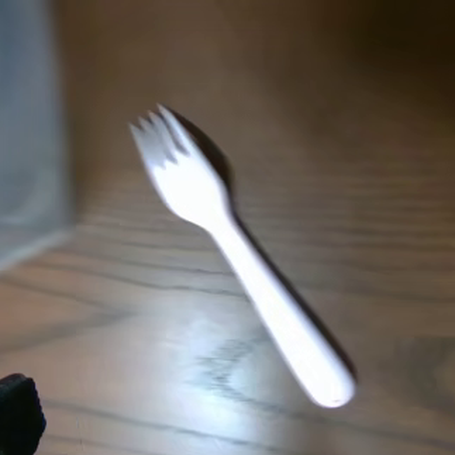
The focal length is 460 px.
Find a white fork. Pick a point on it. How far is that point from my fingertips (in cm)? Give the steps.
Where the fingertips would meet: pixel (251, 419), depth: about 9.5 cm
White fork: pixel (189, 185), depth: about 20.2 cm
Ahead = object depth - fingertip depth = 20.2 - 9.5 = 10.7 cm
Right of the fingertips: about -2.7 cm
Down from the fingertips: about -6.4 cm
Total distance = sqrt(ahead^2 + right^2 + down^2) = sqrt(10.7^2 + (-2.7)^2 + (-6.4)^2) = 12.8 cm
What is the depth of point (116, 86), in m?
0.20
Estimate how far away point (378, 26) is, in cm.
18.2
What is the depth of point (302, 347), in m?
0.21
